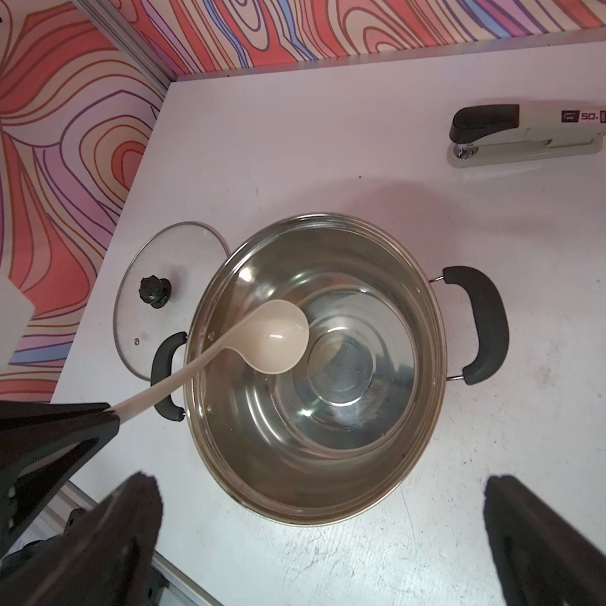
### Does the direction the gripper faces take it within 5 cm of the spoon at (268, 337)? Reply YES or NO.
NO

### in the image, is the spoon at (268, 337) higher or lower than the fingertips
higher

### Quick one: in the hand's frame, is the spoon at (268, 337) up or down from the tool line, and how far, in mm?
down: 113

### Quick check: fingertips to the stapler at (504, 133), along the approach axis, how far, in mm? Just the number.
338

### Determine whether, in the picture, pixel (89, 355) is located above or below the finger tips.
above

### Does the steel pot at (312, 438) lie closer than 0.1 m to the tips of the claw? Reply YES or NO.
NO

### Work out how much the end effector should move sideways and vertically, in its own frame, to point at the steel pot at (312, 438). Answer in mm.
left: 21, down: 227

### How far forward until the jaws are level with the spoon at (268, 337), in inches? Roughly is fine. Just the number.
10

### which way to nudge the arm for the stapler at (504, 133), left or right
right

